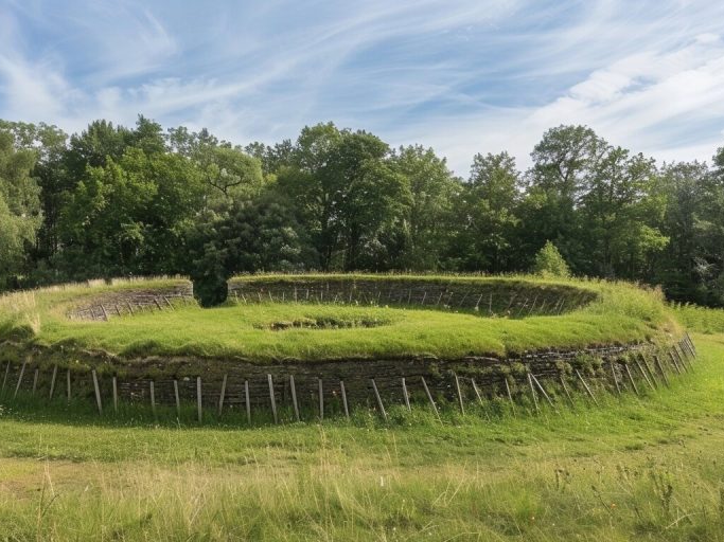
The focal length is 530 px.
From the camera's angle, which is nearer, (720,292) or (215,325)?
(215,325)

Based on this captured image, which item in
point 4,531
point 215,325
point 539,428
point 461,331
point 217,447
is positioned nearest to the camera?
point 4,531

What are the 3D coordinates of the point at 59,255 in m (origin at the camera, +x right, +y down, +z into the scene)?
(-25.08, -1.28, 42.46)

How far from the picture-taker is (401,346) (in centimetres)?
1342

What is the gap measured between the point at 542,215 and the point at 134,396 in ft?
131

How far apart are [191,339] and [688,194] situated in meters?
49.6

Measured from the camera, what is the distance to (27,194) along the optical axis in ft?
142

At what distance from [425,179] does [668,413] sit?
37.8m

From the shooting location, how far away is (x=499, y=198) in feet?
158

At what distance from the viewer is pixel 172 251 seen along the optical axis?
44.9 meters

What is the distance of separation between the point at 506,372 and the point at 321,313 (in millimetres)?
13918

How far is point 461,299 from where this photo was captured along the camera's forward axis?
102ft

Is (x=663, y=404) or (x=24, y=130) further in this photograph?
(x=24, y=130)

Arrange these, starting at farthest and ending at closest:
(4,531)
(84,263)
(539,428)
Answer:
(84,263)
(539,428)
(4,531)

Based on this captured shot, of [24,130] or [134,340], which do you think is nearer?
[134,340]

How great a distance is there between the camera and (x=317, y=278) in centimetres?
3391

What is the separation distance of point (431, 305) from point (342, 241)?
65.1 ft

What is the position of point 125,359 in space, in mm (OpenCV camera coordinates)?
(-5934, 2218, 12952)

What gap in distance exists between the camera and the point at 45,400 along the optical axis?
513 inches

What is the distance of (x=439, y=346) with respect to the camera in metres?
13.6

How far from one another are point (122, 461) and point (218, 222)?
33984 millimetres

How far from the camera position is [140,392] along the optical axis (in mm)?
12669

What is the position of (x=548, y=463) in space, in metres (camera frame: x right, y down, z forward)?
(3.01, 3.13, 8.94)
